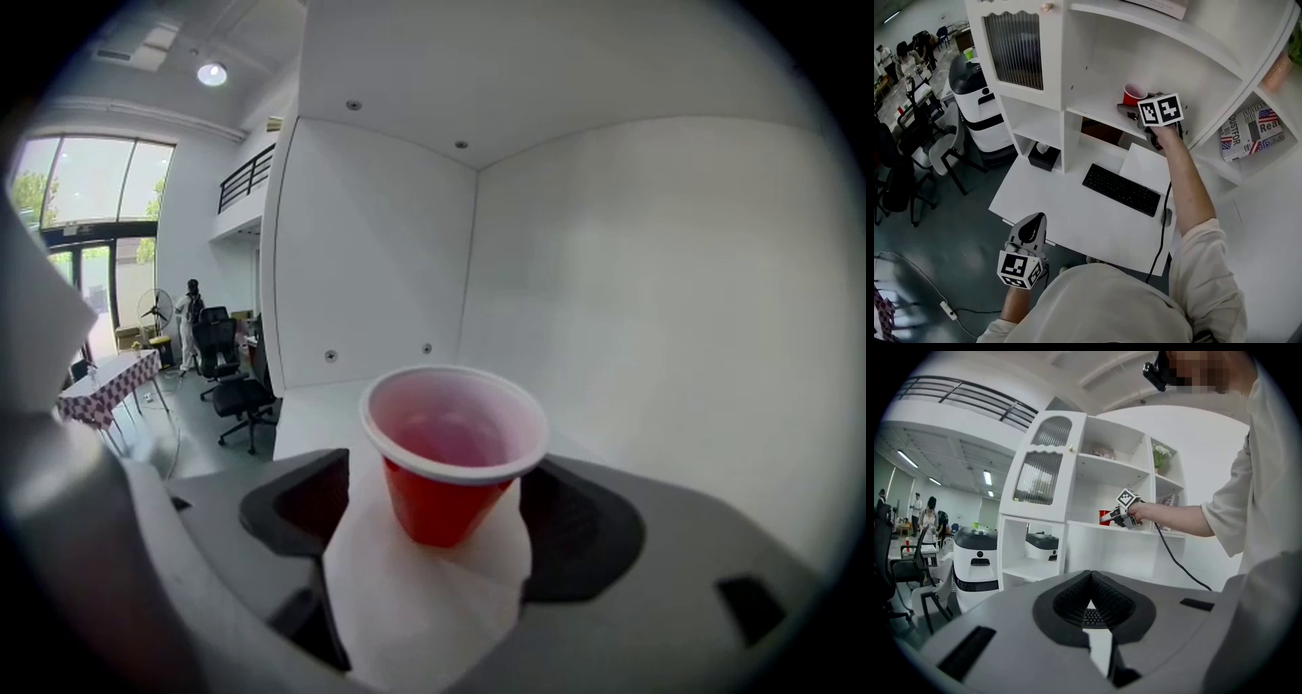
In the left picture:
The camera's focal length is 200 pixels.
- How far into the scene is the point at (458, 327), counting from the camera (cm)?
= 30.7
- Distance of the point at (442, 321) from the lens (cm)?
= 29.0
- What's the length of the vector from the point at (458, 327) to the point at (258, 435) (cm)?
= 234.6
